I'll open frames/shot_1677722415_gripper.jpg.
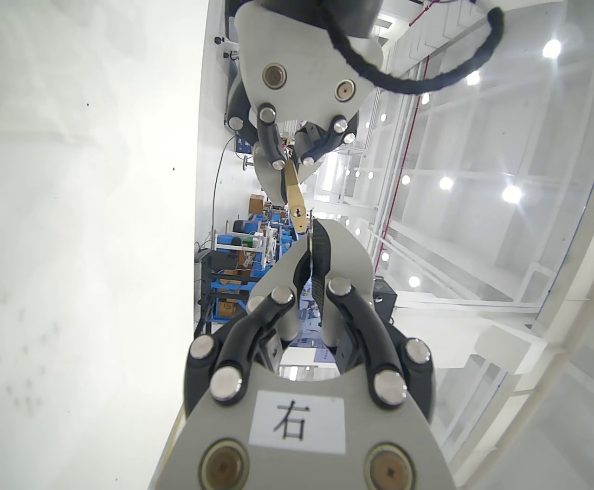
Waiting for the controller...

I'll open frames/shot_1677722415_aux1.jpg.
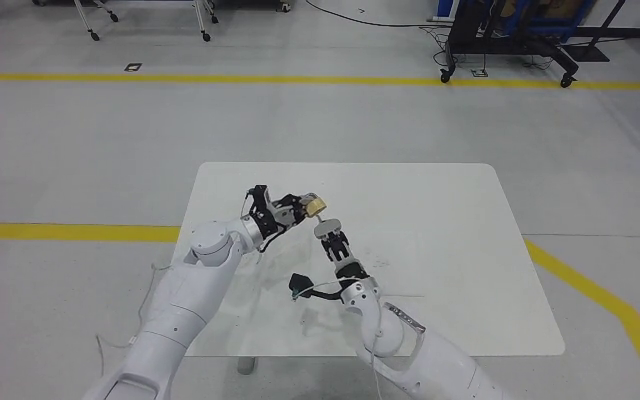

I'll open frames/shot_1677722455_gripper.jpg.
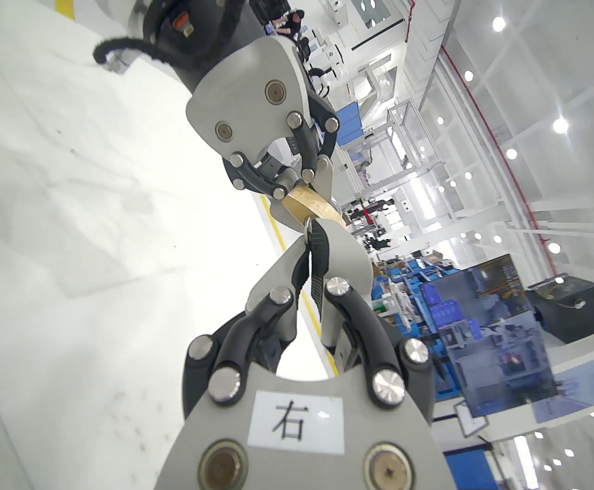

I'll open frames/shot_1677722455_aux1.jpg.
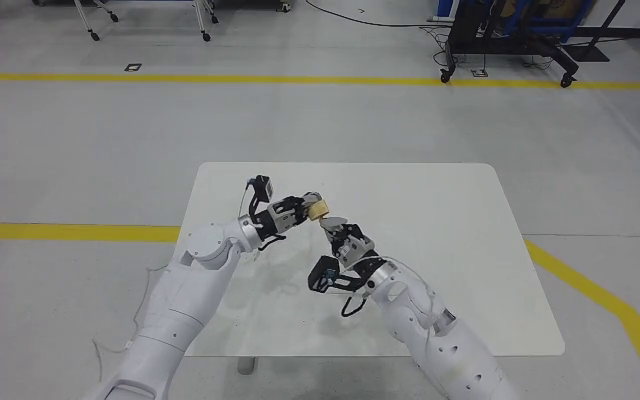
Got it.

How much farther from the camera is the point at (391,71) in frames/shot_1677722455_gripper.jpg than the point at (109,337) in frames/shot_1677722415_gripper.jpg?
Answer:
573 cm.
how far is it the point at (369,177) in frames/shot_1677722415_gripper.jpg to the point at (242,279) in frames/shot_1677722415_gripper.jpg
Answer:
592 cm.
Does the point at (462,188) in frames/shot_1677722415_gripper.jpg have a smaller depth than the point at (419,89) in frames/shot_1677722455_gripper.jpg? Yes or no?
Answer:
Yes.
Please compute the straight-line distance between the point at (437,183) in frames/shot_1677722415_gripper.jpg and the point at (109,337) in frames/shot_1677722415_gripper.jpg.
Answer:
630 cm.
